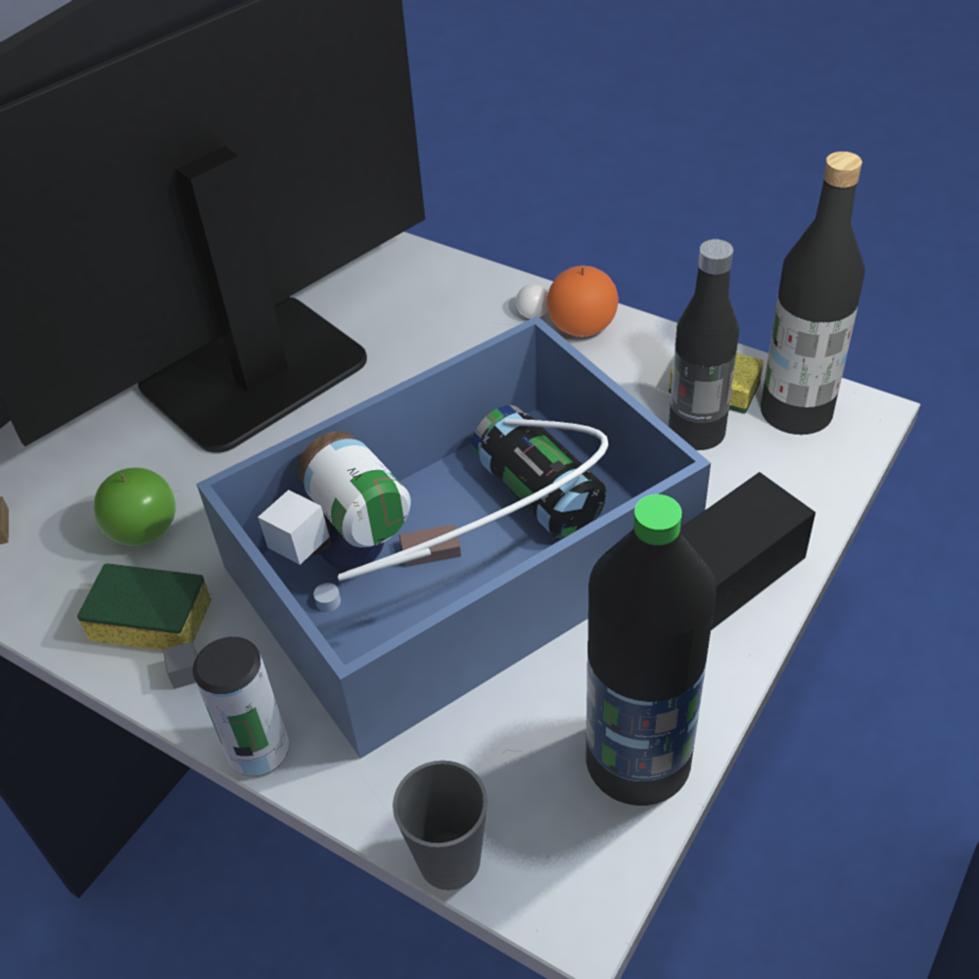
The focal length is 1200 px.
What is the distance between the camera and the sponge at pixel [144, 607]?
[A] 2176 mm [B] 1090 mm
B
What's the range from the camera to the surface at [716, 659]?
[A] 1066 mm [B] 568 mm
A
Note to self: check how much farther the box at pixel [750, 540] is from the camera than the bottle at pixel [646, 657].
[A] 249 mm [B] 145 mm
A
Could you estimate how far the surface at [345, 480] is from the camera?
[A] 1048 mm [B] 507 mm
A
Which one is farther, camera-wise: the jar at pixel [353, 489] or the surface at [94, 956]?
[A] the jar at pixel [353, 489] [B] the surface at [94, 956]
B
